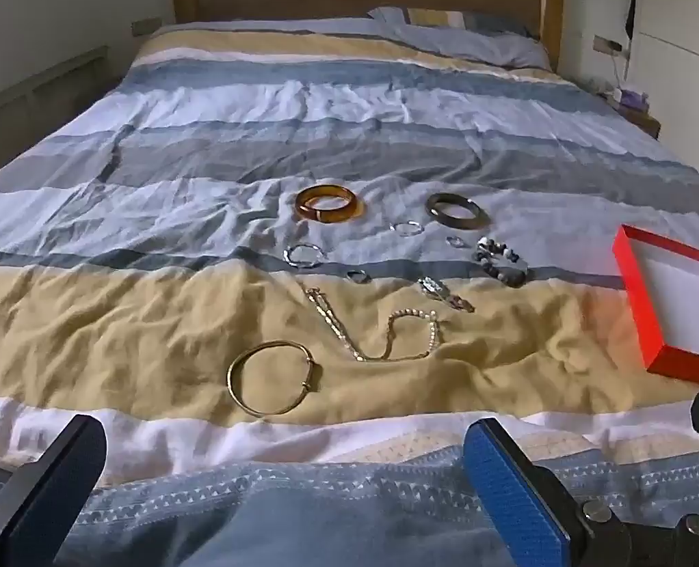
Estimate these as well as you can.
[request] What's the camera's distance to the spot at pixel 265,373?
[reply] 12.5 inches
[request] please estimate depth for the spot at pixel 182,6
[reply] 62.2 inches
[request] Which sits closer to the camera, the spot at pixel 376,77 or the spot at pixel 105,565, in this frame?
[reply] the spot at pixel 105,565
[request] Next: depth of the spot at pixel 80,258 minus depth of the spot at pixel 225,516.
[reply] 8.1 inches
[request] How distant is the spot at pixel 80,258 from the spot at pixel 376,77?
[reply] 37.9 inches
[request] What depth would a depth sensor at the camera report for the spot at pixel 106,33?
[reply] 65.1 inches
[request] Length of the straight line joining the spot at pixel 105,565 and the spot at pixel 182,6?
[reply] 84.6 inches
